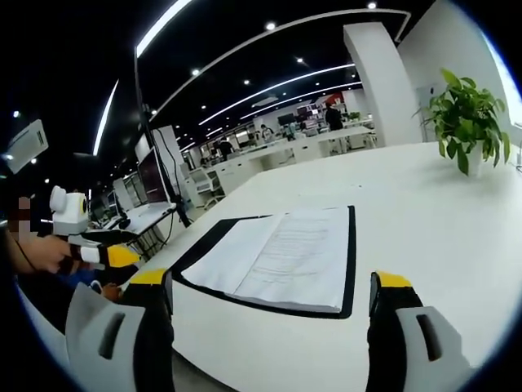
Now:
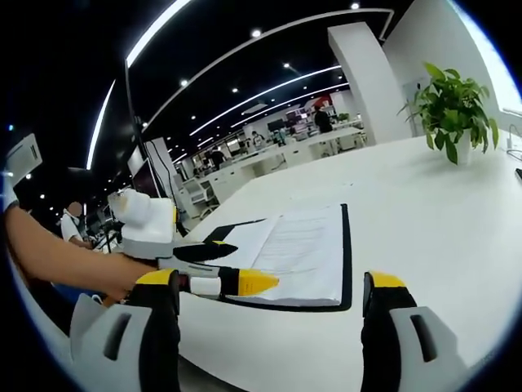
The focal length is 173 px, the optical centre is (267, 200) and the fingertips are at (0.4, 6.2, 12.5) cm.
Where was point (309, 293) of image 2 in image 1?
[310, 297]
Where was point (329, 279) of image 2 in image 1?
[331, 285]
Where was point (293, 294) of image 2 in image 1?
[294, 298]
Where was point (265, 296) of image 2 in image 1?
[266, 297]
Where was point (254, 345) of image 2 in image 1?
[252, 346]
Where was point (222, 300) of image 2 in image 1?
[222, 298]
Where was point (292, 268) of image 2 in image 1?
[294, 269]
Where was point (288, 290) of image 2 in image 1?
[289, 293]
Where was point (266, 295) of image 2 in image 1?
[267, 296]
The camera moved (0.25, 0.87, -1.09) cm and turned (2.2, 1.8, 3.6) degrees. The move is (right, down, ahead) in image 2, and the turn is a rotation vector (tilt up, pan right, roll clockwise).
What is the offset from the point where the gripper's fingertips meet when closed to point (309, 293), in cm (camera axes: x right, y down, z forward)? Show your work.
Same point in image 1: (310, 297)
Lens distortion: too large to triangulate
Depth by eye ≈ 22.5 cm
Right of the camera ≈ 6.2 cm
Down from the camera ≈ 13.7 cm
From the fingertips = (right, down, depth) − fingertips = (6.2, 13.7, 22.5) − (0.4, 6.2, 12.5) = (5.8, 7.5, 10.0) cm
Is that point where the fingertips would close? no
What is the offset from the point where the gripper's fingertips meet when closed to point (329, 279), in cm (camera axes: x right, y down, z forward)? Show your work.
Same point in image 1: (331, 285)
Lens distortion: too large to triangulate
Depth by eye ≈ 23.4 cm
Right of the camera ≈ 9.5 cm
Down from the camera ≈ 12.2 cm
From the fingertips = (right, down, depth) − fingertips = (9.5, 12.2, 23.4) − (0.4, 6.2, 12.5) = (9.1, 6.0, 10.9) cm
Is that point where the fingertips would close? no
